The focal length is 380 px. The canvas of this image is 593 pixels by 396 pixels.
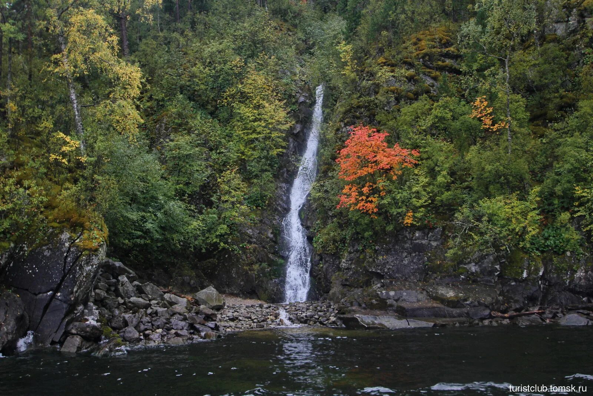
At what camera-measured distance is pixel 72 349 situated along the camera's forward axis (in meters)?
12.7

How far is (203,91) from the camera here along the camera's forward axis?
33.2 metres

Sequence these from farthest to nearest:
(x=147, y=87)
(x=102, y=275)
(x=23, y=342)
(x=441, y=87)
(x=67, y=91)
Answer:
1. (x=147, y=87)
2. (x=441, y=87)
3. (x=67, y=91)
4. (x=102, y=275)
5. (x=23, y=342)

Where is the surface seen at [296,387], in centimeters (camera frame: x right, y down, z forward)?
(0, 439, 873)

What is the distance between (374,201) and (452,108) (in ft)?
29.8

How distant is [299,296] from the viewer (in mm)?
23766

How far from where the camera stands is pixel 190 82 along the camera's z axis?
110ft

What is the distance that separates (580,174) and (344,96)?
1716 centimetres

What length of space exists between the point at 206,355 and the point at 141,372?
2254 millimetres

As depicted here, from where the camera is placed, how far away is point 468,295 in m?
17.5

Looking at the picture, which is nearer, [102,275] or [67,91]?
[102,275]

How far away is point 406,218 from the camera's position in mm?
20094

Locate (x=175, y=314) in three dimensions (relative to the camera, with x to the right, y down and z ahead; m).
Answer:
(-5.19, 4.99, 16.12)

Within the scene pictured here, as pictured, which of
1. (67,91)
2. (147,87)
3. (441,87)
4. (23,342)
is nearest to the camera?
(23,342)

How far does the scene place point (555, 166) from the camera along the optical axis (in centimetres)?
1881

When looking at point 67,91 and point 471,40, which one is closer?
point 67,91

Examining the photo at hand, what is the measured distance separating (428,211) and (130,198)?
1685cm

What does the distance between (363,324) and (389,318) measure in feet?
4.11

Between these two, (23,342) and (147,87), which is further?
(147,87)

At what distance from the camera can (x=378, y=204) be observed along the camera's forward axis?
21141 millimetres

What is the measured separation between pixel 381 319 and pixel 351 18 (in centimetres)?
3227

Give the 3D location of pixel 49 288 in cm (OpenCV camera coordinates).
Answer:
(-889, 326, 1351)

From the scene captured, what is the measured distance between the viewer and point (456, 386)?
8.36m
